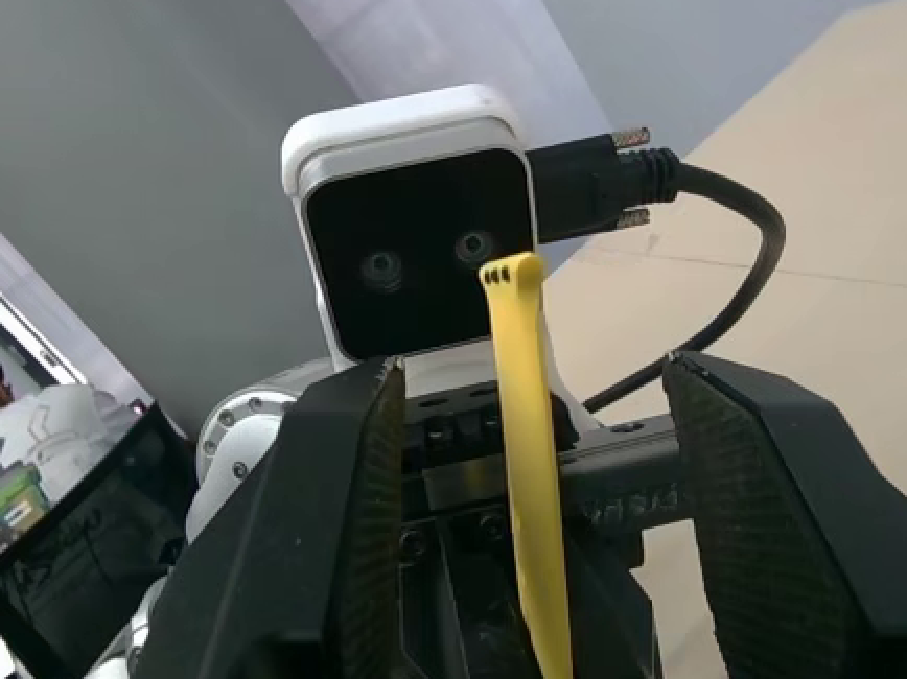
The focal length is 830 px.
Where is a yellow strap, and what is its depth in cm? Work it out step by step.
Position in the image: (515, 278)
Endpoints: (510, 258), (542, 673)
Span in the image = √((542 - 510)² + (673 - 258)²) = 416 px
Real span ≈ 5.1 cm
Distance = focal length · real span / span in the image = 830 · 5.1 / 416 = 10.2 cm
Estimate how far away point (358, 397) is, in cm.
8.2
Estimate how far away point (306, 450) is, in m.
0.072
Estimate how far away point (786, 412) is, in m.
0.075
